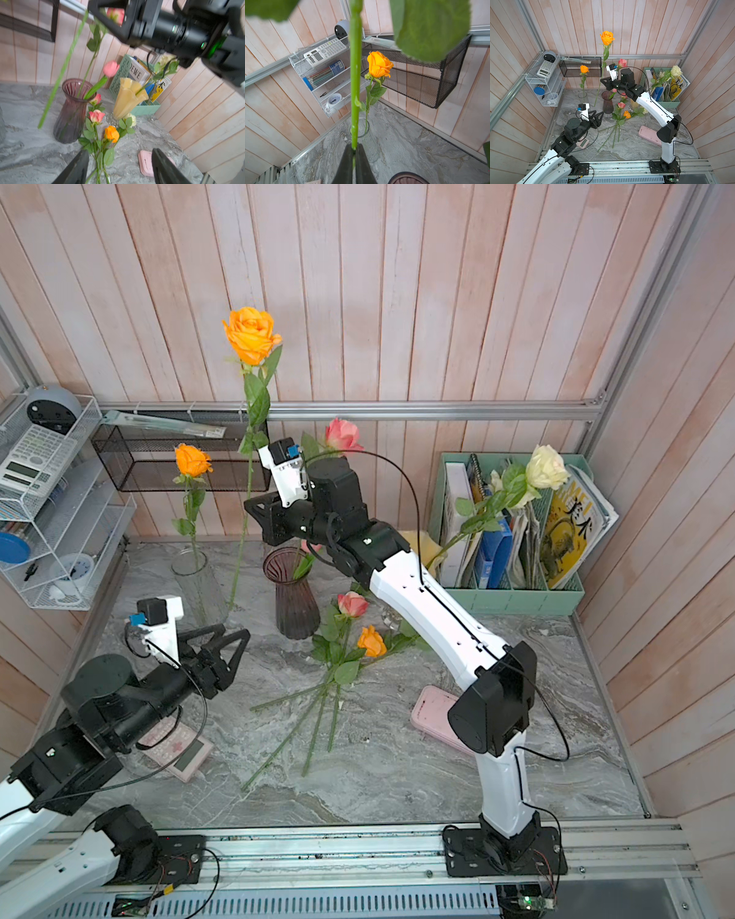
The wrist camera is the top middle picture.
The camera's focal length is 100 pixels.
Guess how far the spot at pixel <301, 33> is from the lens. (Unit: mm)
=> 414 mm
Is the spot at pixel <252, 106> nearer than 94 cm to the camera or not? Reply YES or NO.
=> YES
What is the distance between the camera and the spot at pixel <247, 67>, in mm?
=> 338 mm
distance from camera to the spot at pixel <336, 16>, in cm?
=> 48.0 cm
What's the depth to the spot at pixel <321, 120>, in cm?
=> 61.5 cm
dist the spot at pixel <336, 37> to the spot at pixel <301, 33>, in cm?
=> 14.8 cm
